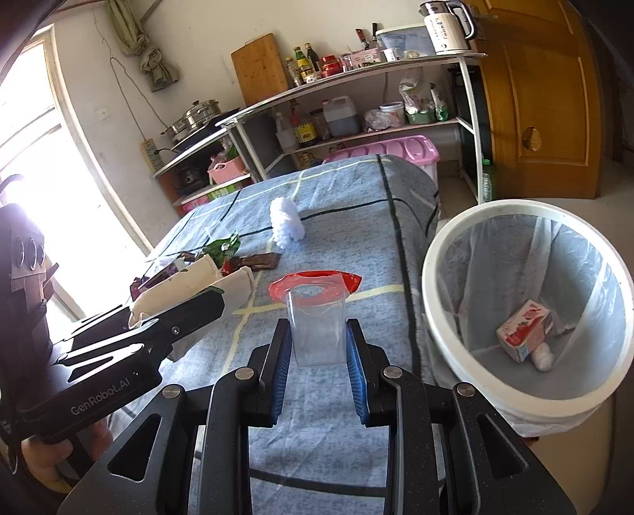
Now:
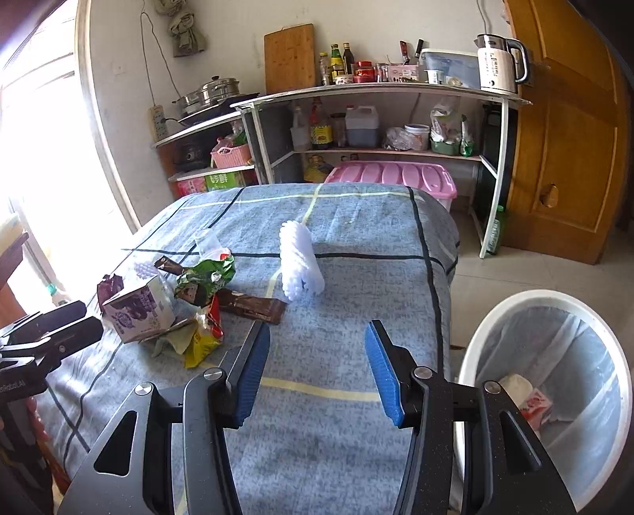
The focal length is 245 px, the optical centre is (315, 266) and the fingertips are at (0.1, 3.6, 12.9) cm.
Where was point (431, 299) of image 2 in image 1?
[393, 224]
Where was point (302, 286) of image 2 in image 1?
[290, 239]
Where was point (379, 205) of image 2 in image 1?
[351, 172]
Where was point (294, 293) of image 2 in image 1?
[285, 245]
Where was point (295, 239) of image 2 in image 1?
[281, 207]
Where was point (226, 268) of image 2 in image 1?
[233, 241]
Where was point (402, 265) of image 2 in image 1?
[368, 208]
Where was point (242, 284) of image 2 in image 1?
[247, 251]
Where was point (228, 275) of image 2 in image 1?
[235, 245]
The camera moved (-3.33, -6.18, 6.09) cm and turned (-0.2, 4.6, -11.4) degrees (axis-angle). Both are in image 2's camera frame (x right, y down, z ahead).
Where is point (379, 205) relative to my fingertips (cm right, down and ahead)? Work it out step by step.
Match in image 1: (351, 172)
Lens distortion: small
Without the rotation = (351, 172) rotated by (0.2, -4.6, 11.4) degrees = (349, 179)
Disparity in x = 349 - 379 = -30 px
Pixels from centre = 349 - 315 = 34 px
Depth = (focal length × move right - pixels from centre × move ahead) / disparity = (245 × (-3.33) - 34 × 6.09) / (-30) = (-815.85 - 207.06) / (-30) = -1022.91 / (-30) = 34.1 cm
Right of the camera ≈ 9.4 cm
Down from the camera ≈ -8.9 cm
From the fingertips = (right, down, depth) - fingertips = (9.4, -8.9, 34.1) - (0.1, 3.6, 12.9) = (9.3, -12.5, 21.2) cm
Between the fingers? no
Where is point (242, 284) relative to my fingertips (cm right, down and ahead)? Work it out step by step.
Match in image 1: (247, 251)
Lens distortion: small
Without the rotation = (247, 251) rotated by (0.2, -4.6, 11.4) degrees = (230, 234)
Disparity in y = 234 - 284 = -50 px
Pixels from centre = 234 - 266 = -32 px
Depth = (focal length × move down - pixels from centre × move ahead) / disparity = (245 × (-6.18) - (-32) × 6.09) / (-50) = (-1514.1 - (-194.88)) / (-50) = -1319.22 / (-50) = 26.4 cm
Right of the camera ≈ -8.1 cm
Down from the camera ≈ 2.0 cm
From the fingertips = (right, down, depth) - fingertips = (-8.1, 2.0, 26.4) - (0.1, 3.6, 12.9) = (-8.2, -1.6, 13.5) cm
Between the fingers? no
